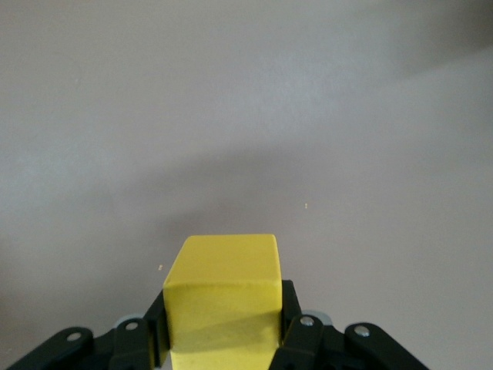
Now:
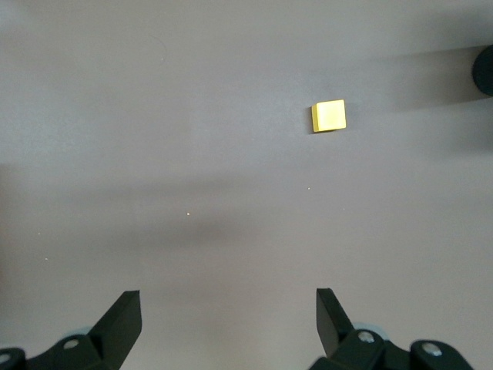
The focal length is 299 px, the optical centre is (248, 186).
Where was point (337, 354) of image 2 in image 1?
on the gripper
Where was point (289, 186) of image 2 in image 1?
[278, 209]
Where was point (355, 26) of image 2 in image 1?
out of view
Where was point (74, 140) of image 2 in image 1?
[0, 206]
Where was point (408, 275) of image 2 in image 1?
[459, 289]
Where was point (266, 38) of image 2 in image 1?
[204, 21]
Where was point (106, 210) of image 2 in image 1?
[63, 281]
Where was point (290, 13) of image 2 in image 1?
out of view
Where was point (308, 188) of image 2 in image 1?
[304, 206]
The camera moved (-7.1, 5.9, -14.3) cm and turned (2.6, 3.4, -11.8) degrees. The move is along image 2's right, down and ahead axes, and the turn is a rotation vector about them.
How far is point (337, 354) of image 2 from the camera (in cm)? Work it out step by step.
Match in image 1: it moves with the camera, so can't triangulate
Estimated depth ≈ 9.6 cm
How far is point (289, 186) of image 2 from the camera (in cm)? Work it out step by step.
Match in image 1: (278, 209)
Lens distortion: small
Corrected for the turn = (278, 209) rotated by (-2.6, -3.4, 11.8) degrees = (254, 226)
Parallax in y = 226 − 186 = 40 px
Pixels from centre = 226 − 186 = 40 px
Depth = (focal length × move down − pixels from centre × move ahead) / parallax = (299 × 5.9 − 40 × (-14.3)) / 40 = (1764.1 − (-572)) / 40 = 2336.1 / 40 = 58.4 cm
